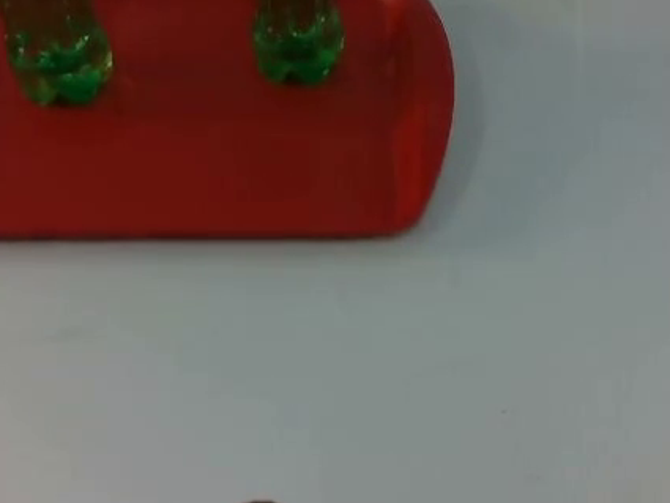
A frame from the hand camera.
Check the photo: how much farther is the surface at (106, 104) than the surface at (483, 249)? Use a full sentence.

The depth gap between the surface at (483, 249) and the farther surface at (106, 104) is 0.09 meters.

Which is at a greater distance from the camera, the surface at (306, 426) or the surface at (281, 21)? Use a full sentence.

In terms of distance to the camera, between the surface at (306, 426) and the surface at (281, 21) the larger belongs to the surface at (281, 21).

How far do you reckon the surface at (106, 104) is from the surface at (587, 488)? Use a full sentence.

The actual distance between the surface at (106, 104) and the surface at (587, 488) is close to 0.38 meters.

Tell me the distance between the camera and the surface at (647, 336). Use a full sentence.

The image puts the surface at (647, 336) at a depth of 0.48 meters.

